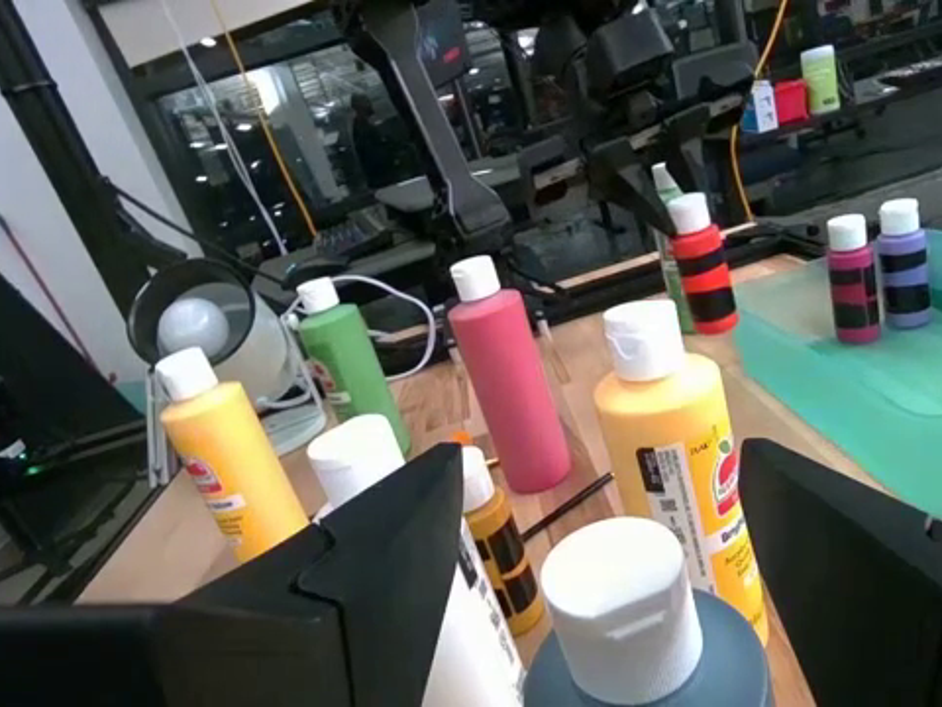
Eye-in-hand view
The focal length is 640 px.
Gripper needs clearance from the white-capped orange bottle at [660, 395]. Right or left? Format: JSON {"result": "left"}
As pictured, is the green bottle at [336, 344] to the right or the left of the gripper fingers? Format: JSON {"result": "left"}
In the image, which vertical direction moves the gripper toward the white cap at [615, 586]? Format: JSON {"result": "down"}
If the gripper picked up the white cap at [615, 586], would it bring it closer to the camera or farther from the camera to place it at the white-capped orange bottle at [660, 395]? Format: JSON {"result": "farther"}
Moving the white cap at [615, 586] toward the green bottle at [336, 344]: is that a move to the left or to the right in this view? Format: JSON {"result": "left"}
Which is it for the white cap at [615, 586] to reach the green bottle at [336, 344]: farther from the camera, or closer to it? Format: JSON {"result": "farther"}
